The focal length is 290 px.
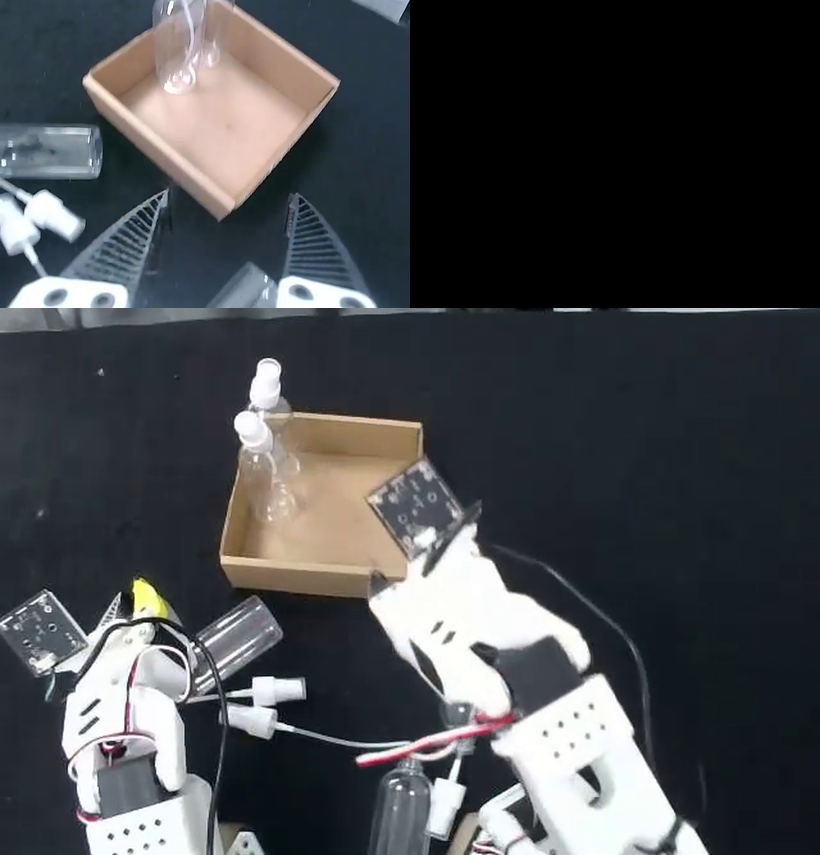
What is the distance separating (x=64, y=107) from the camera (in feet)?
0.895

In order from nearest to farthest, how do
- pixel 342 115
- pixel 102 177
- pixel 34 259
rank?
pixel 34 259 → pixel 102 177 → pixel 342 115

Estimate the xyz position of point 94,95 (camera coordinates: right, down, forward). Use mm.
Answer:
(-86, -44, 234)

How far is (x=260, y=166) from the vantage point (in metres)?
0.265

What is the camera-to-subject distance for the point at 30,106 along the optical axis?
0.271 meters

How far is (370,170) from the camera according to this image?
0.885 feet

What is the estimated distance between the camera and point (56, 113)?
10.61 inches

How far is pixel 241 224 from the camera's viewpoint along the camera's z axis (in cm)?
24.5

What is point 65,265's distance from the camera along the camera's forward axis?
0.225 meters

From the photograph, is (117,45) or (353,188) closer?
(353,188)

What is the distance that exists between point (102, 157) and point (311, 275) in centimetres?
20.8

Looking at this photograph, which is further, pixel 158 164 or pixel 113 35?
pixel 113 35

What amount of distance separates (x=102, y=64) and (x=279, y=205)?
190mm

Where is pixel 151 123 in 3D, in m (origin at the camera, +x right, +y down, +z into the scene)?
(-0.047, -0.026, 0.270)

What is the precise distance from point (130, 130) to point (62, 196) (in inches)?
3.08

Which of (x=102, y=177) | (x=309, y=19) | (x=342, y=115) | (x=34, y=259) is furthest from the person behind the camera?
(x=309, y=19)

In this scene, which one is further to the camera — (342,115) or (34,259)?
(342,115)

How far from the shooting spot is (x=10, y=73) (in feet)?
0.931

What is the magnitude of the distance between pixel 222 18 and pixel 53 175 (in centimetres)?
20.0

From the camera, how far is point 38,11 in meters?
0.315

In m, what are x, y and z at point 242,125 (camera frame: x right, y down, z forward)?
(0.039, -0.024, 0.279)

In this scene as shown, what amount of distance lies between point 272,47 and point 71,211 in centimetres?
22.5

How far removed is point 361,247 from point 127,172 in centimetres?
20.8
